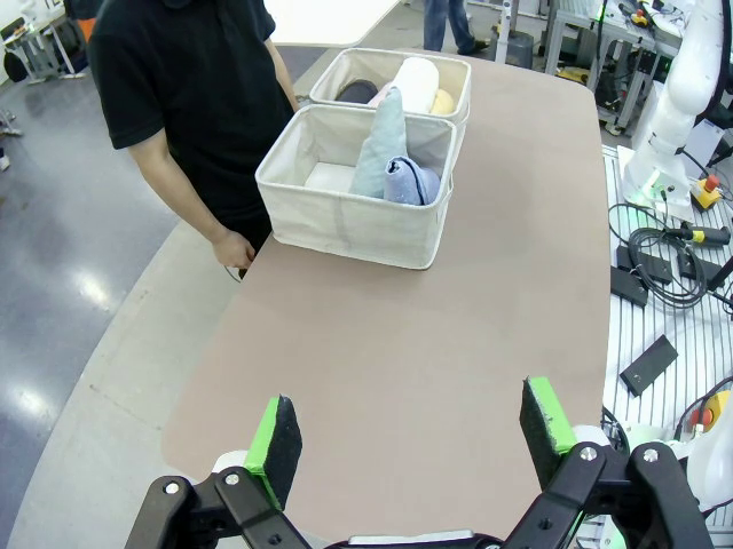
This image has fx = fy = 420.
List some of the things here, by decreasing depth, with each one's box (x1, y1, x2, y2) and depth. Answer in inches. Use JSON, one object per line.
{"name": "gray trash can", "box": [488, 27, 534, 70], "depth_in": 82.6}
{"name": "white table", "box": [265, 0, 399, 48], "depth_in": 49.3}
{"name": "white fabric storage bin", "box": [310, 48, 472, 170], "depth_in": 32.7}
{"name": "yellow cloth", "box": [431, 89, 455, 116], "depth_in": 32.3}
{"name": "black rectangular plate", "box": [677, 254, 722, 283], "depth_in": 31.0}
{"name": "black rectangular plate", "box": [616, 246, 672, 285], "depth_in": 30.9}
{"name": "black rectangular plate", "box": [610, 266, 648, 308], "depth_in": 30.4}
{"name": "white fabric storage bin", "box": [255, 105, 456, 269], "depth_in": 30.2}
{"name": "white rolled towel", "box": [392, 57, 440, 113], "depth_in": 29.1}
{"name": "black rectangular plate", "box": [620, 335, 678, 397], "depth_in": 26.4}
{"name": "light blue folded cloth", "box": [384, 157, 441, 206], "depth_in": 21.3}

